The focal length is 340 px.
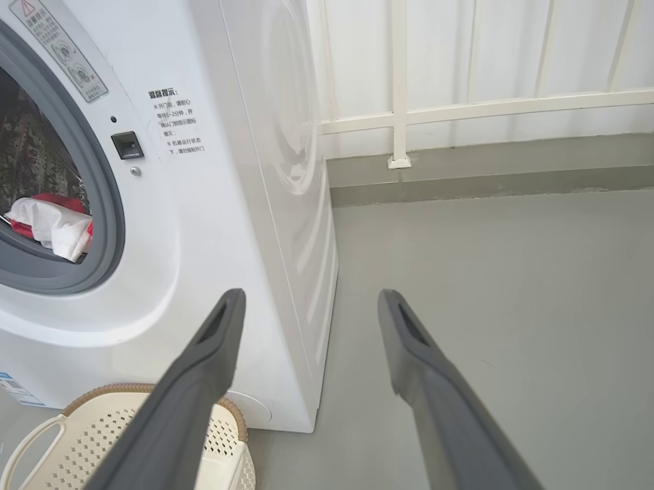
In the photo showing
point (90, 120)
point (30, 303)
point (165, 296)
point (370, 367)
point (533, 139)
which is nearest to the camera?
point (90, 120)

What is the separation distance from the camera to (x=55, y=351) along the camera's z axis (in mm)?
449

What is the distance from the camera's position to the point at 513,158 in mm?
1191

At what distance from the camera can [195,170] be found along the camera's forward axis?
26.9 centimetres

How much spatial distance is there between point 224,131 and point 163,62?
5.8 cm

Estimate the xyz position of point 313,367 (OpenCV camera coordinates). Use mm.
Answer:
(-21, 199, 525)

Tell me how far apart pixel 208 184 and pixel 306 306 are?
0.866 ft

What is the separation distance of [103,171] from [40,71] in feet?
0.292

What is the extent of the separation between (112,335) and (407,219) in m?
0.876

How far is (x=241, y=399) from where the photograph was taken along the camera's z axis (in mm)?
463

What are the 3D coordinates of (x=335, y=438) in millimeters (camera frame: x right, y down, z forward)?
(15, 316, 517)

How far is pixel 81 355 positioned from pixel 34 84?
370 millimetres

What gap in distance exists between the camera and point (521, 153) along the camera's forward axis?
1223 mm

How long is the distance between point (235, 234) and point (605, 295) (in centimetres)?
79.2

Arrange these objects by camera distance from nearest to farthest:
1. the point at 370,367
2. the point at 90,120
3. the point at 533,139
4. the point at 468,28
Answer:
1. the point at 90,120
2. the point at 370,367
3. the point at 468,28
4. the point at 533,139

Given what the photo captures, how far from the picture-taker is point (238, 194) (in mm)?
279

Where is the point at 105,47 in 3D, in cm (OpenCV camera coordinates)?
(-15.3, -13.7, 22.4)

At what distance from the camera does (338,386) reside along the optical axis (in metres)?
0.596

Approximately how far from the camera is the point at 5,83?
0.561 metres

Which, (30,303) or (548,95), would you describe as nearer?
(30,303)

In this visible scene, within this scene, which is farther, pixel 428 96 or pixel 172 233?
pixel 428 96

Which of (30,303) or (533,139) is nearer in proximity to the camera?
(30,303)

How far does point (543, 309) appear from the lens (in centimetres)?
69.8
